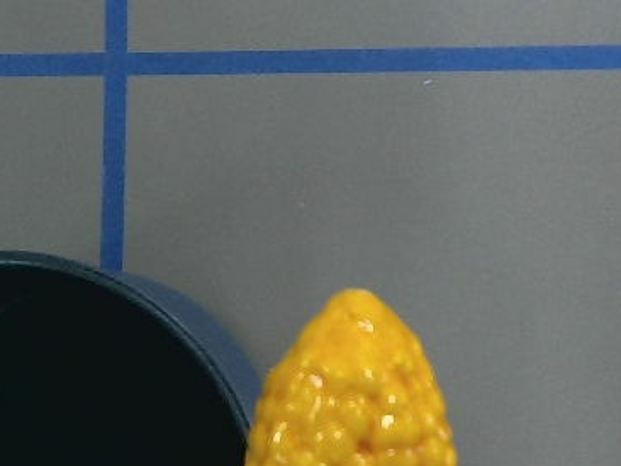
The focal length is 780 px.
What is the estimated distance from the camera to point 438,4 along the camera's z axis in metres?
0.33

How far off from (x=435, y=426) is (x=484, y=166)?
178 millimetres

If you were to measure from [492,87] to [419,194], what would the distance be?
0.177 ft

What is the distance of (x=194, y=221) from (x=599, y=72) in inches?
7.10

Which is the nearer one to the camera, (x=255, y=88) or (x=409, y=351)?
(x=409, y=351)

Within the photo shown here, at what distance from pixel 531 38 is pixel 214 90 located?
135 millimetres

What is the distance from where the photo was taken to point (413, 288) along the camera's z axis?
33.0cm

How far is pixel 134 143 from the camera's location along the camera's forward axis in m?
0.34

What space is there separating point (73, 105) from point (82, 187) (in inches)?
1.43

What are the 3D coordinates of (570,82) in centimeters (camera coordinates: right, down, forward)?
(10.8, -6.3, 32.9)

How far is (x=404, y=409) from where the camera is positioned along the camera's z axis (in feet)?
0.55

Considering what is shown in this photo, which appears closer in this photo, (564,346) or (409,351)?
(409,351)

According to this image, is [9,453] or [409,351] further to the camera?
[9,453]

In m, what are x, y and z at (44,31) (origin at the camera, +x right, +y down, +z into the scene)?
(-0.118, -0.090, 0.342)

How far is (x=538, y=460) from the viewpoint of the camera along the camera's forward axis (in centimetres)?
32.5

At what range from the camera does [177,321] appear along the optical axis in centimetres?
24.7

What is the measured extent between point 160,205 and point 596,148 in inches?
7.26

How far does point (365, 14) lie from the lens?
1.097ft

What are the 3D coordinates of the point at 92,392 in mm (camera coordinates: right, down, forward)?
(-93, 68, 331)

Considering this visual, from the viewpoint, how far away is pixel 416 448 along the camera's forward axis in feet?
0.55

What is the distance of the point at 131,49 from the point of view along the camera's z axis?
0.34 metres
